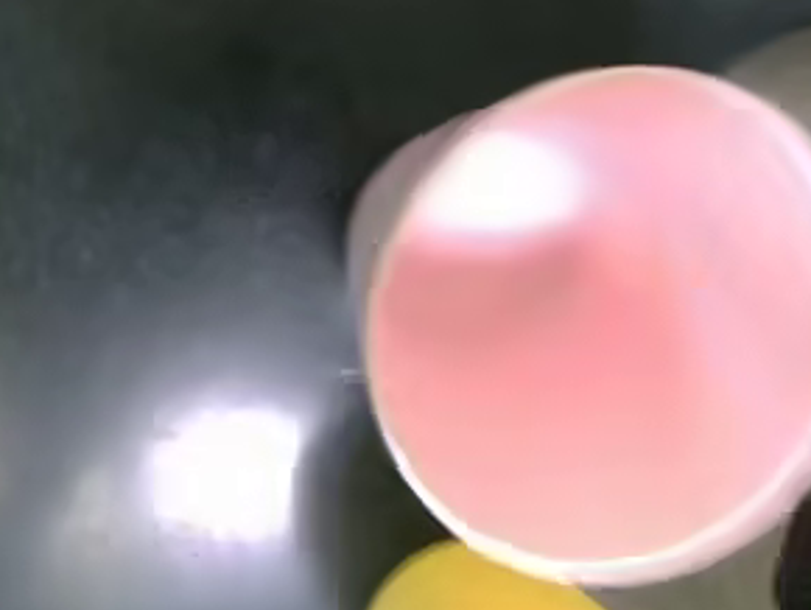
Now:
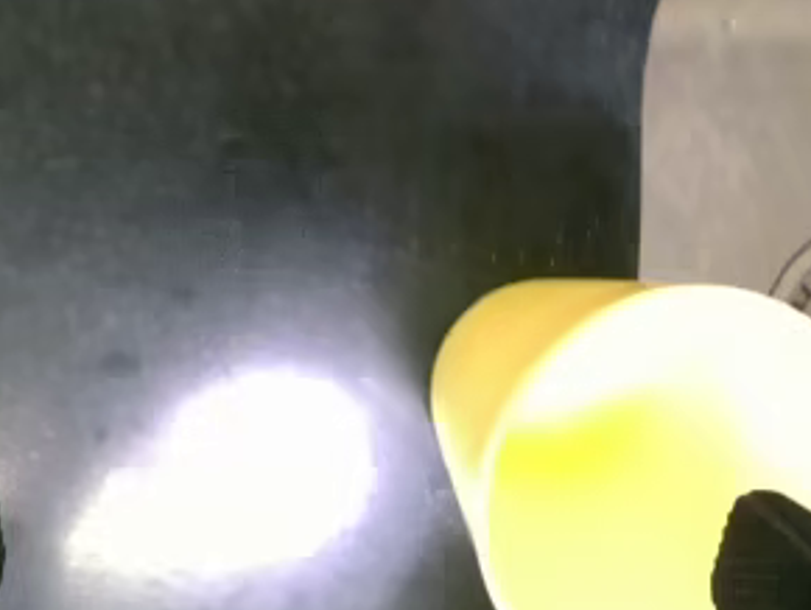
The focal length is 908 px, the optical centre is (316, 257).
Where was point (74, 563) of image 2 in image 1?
out of view
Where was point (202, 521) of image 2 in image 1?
out of view
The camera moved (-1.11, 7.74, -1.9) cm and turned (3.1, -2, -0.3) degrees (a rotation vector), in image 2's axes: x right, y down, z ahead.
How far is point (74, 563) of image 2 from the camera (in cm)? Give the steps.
In image 1: out of view, so can't triangulate
Depth ~ 22.8 cm
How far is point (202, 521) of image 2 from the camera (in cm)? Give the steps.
In image 1: out of view, so can't triangulate
Depth ~ 23.1 cm
